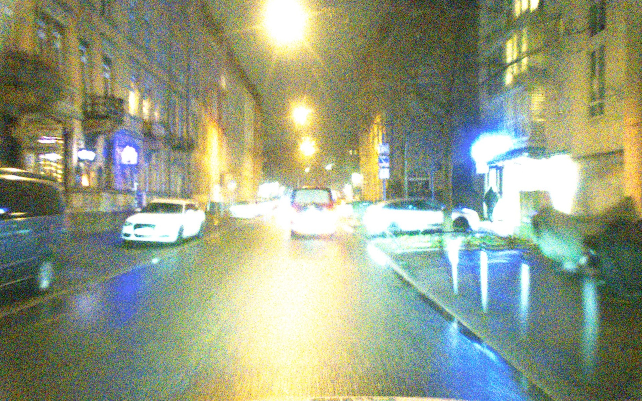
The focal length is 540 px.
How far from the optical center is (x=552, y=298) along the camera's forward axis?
27.2 feet

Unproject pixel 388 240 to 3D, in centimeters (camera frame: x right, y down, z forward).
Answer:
(202, 135, 1753)

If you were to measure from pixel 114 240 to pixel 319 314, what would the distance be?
38.0 feet

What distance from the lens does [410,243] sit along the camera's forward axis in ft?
54.5

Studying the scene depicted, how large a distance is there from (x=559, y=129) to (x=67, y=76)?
66.6 ft

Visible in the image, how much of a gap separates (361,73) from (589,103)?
32.2ft

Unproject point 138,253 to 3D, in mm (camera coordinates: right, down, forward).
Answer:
(-5867, 1680, 16901)

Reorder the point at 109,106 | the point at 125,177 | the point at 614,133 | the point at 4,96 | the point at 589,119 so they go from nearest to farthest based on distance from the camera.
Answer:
the point at 4,96, the point at 614,133, the point at 589,119, the point at 109,106, the point at 125,177

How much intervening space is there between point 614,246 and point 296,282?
17.5ft

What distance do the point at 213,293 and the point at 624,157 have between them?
1456 centimetres

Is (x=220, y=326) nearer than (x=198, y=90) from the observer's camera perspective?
Yes

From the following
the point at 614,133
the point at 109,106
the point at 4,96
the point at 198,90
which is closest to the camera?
the point at 4,96

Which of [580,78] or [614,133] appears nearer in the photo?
[614,133]

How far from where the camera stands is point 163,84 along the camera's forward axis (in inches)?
1288

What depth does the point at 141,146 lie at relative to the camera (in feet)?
93.8

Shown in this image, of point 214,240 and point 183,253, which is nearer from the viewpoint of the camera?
point 183,253

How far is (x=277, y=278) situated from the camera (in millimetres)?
10515

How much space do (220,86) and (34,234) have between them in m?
46.5

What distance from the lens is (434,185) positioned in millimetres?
42546

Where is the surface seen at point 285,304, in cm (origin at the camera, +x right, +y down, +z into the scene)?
(-60, 151, 796)

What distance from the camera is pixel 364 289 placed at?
9464 mm

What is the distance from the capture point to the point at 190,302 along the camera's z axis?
8.01m

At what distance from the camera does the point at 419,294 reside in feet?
29.6
